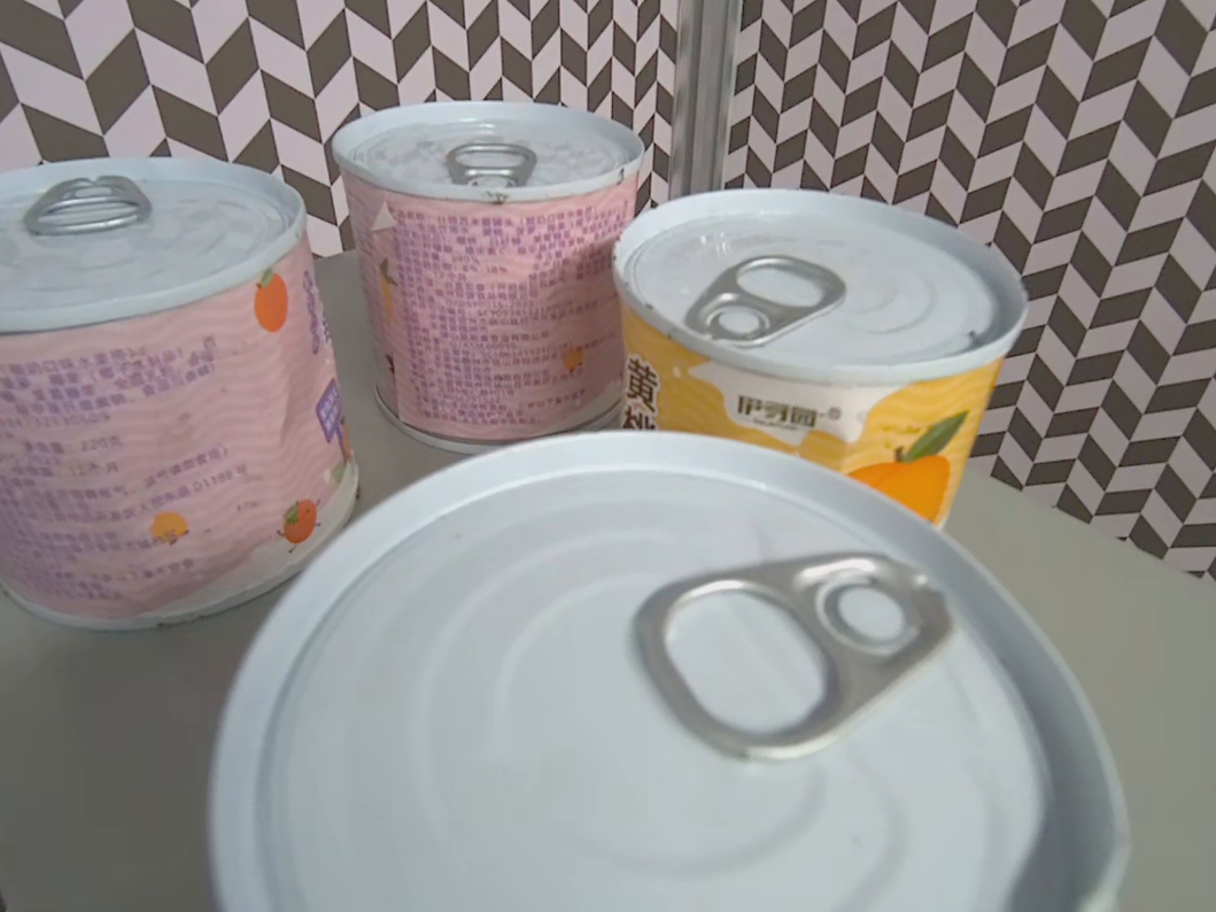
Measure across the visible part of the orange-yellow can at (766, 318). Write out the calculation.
Real size ~ 6.5 cm
Edge pixels: (614, 271), (991, 388)
Size in pixels = sqrt((991 - 614)**2 + (388 - 271)**2) = 395 px
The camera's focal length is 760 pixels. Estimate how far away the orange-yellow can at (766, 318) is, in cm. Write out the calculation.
Depth = focal length * real size / size in pixels = 760 * 6.5 / 395 = 12.5 cm
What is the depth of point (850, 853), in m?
0.074
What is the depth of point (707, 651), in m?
0.089
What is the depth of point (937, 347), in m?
0.126
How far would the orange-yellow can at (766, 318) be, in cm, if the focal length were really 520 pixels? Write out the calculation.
Depth = focal length * real size / size in pixels = 520 * 6.5 / 395 = 8.6 cm
